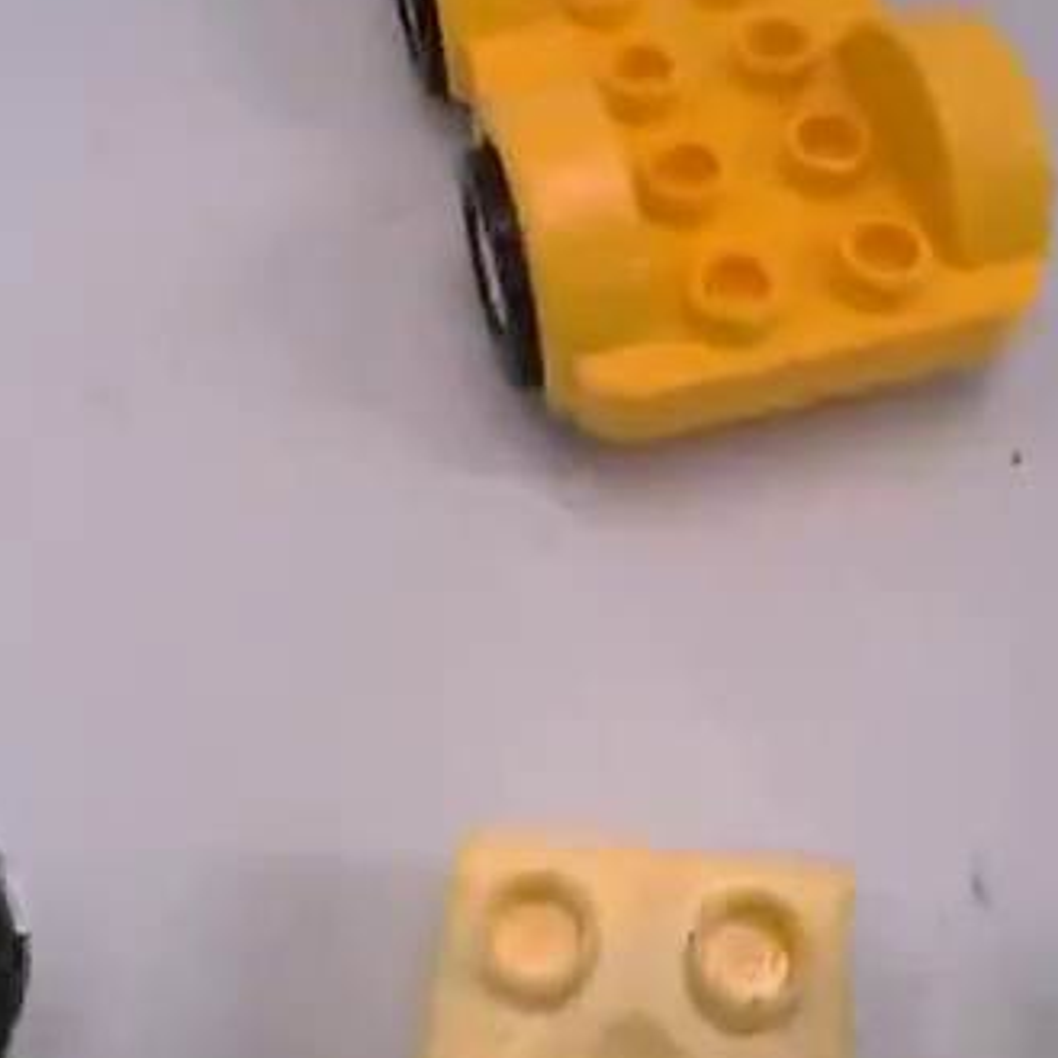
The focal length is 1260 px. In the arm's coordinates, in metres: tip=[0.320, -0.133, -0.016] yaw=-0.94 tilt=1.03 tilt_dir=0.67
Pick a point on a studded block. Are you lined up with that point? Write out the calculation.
Studded block: at (628, 1053)
Going straight down, the gripper lands at: (581, 908)
Offset right in the picture: about 0.002 m
Offset up in the picture: about -0.010 m
Picture right, in the arm's axes = (cos(yaw), sin(yaw)) = (cos(-0.94), sin(-0.94)) = (0.590, -0.808)
Picture up, in the arm's axes = (-sin(yaw), cos(yaw)) = (0.808, 0.590)
Move = offset right * picture right + offset up * picture up = 0.002 * (0.590, -0.808) + (-0.010) * (0.808, 0.590) = (-0.007, -0.008) m
New position = tip + move = (0.320, -0.133) + (-0.007, -0.008) = (0.313, -0.141) m
Length of the move = sqrt((-0.007)^2 + (-0.008)^2) = 0.011 m
Lined up (within 0.02 m)? 0.011 < 0.02, so yes
